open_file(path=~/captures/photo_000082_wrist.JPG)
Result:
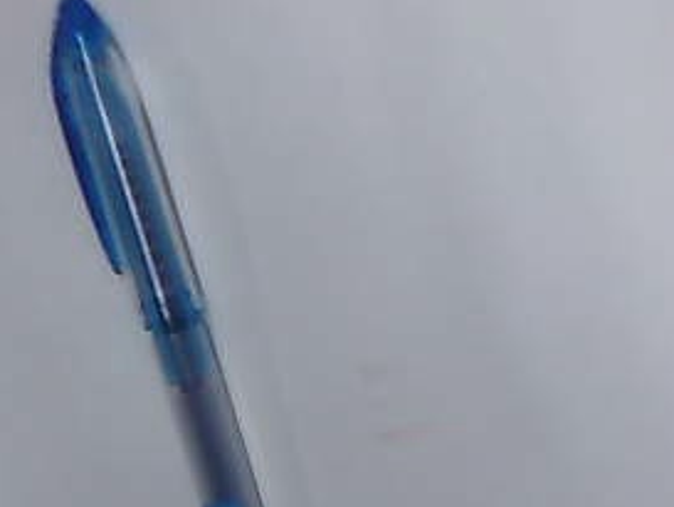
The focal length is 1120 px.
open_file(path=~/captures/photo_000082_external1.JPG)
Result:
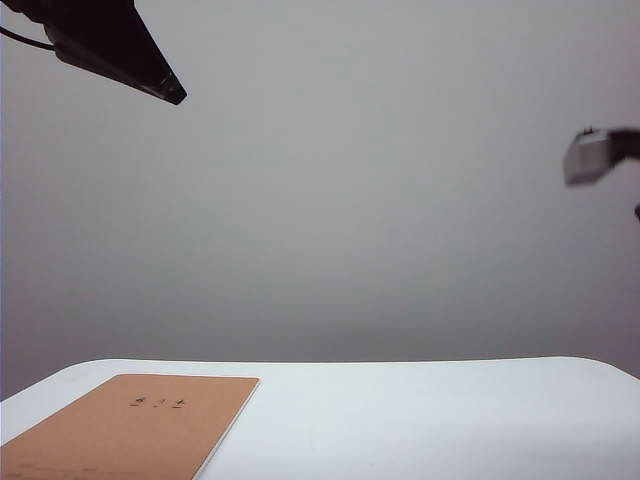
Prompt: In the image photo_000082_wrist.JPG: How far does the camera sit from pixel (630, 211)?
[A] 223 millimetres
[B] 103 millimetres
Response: A

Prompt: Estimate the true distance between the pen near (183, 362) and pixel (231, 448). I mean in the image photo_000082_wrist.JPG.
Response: 20 millimetres

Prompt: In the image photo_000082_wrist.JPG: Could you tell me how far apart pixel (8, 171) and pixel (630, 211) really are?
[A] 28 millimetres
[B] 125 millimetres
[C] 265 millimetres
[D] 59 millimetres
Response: B

